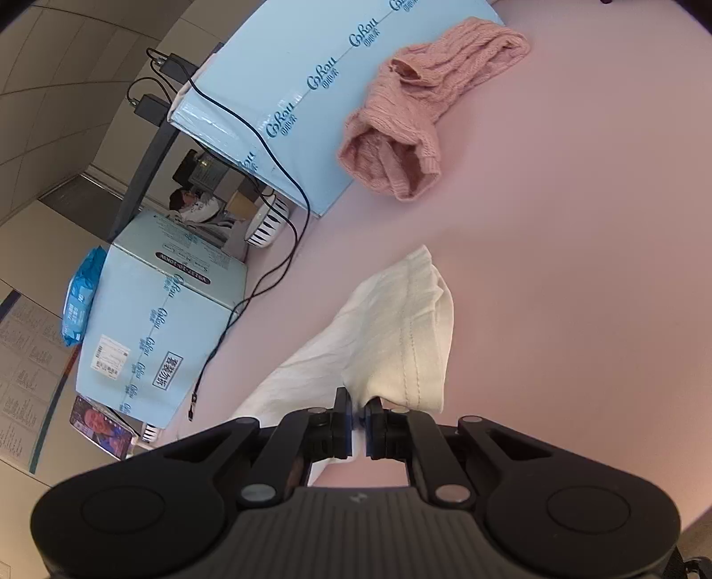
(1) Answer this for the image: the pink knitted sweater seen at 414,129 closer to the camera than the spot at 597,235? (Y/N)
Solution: N.
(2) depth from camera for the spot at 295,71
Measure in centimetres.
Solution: Around 34.5 cm.
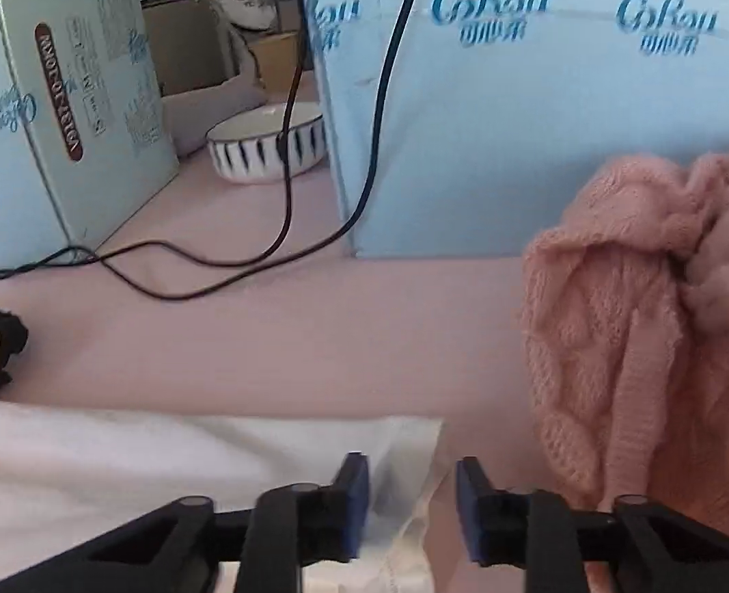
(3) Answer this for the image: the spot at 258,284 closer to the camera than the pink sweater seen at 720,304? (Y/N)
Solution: N.
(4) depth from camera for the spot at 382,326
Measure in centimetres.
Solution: Around 24.7 cm.
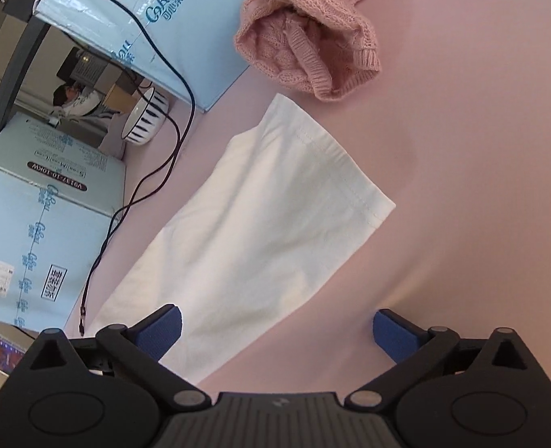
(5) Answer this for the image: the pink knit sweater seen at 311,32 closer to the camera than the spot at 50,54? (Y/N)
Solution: Y.
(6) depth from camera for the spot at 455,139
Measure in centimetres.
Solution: Around 14.6 cm.
